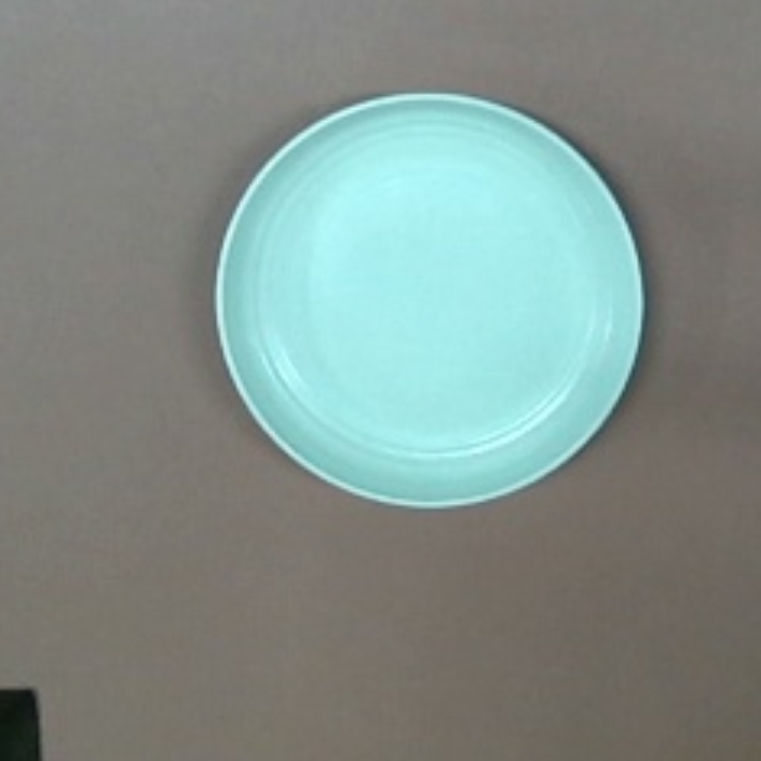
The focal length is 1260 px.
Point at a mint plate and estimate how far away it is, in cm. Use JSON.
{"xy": [425, 299], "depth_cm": 60.8}
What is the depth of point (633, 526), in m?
0.640
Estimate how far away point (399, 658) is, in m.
0.656
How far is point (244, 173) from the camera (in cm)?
59.8
